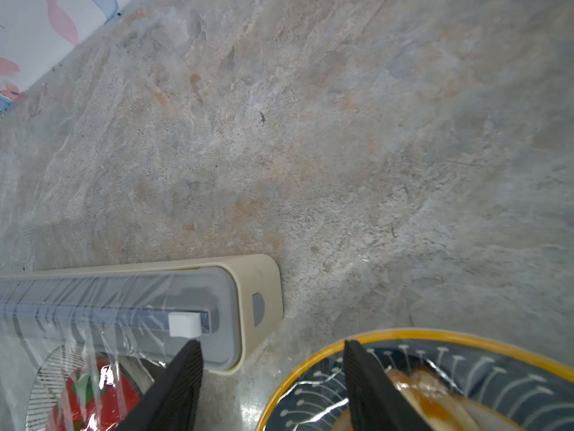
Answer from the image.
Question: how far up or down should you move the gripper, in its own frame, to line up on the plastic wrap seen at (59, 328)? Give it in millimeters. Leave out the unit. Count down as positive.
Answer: 61

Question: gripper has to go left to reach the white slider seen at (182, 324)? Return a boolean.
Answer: true

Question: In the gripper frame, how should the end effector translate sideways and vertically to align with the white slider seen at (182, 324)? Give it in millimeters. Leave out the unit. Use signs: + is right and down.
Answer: -53, 21

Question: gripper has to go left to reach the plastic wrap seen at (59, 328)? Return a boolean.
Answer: true

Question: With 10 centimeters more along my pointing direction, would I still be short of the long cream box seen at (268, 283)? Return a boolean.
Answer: false

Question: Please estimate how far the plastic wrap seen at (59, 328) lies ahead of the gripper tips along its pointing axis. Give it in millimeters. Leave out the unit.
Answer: 61

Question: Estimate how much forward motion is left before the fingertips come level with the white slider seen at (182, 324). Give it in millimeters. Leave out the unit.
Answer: 31

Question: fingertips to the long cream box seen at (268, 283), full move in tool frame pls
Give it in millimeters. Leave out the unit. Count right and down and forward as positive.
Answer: -7, 22, 63

